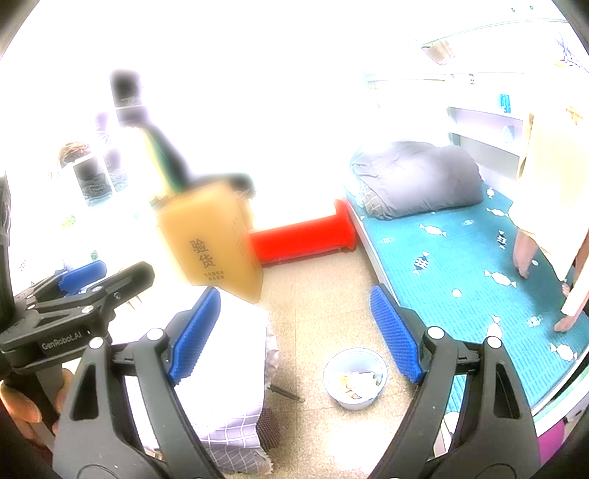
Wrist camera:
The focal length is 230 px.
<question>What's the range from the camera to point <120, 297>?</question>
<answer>0.09 m</answer>
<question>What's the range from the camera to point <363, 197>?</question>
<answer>1.38 m</answer>
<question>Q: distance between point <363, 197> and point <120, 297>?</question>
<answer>1.40 m</answer>
